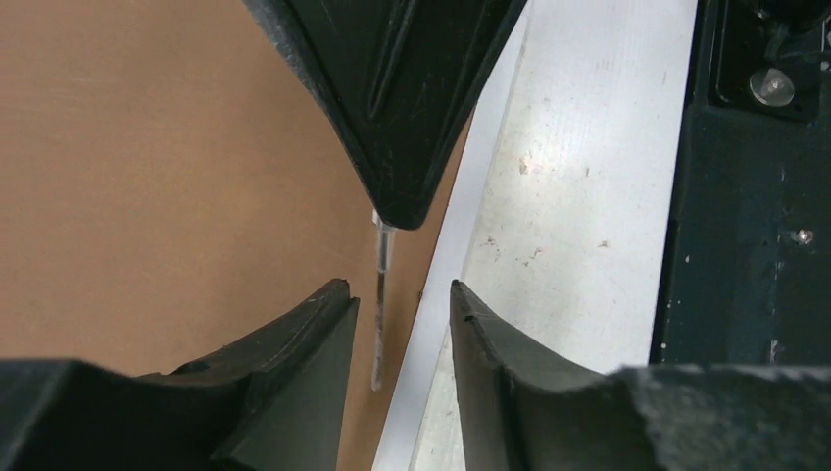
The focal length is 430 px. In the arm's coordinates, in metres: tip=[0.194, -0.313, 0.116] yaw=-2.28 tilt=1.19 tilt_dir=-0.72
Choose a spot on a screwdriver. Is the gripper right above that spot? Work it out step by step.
Screwdriver: pixel (379, 339)
Spot straight below the gripper: (401, 319)
Offset right in the picture ≈ -0.011 m
Offset up in the picture ≈ -0.011 m
Picture right, in the arm's axes = (cos(yaw), sin(yaw)) = (cos(-2.28), sin(-2.28)) = (-0.651, -0.759)
Picture up, in the arm's axes = (-sin(yaw), cos(yaw)) = (0.759, -0.651)
Move = offset right * picture right + offset up * picture up = -0.011 * (-0.651, -0.759) + (-0.011) * (0.759, -0.651) = (-0.001, 0.016) m
Goal = tip + move = (0.194, -0.313) + (-0.001, 0.016) = (0.193, -0.297) m
Distance to move = sqrt((-0.001)^2 + 0.016^2) = 0.016 m
Lined up (within 0.02 m)? 0.016 < 0.02, so yes
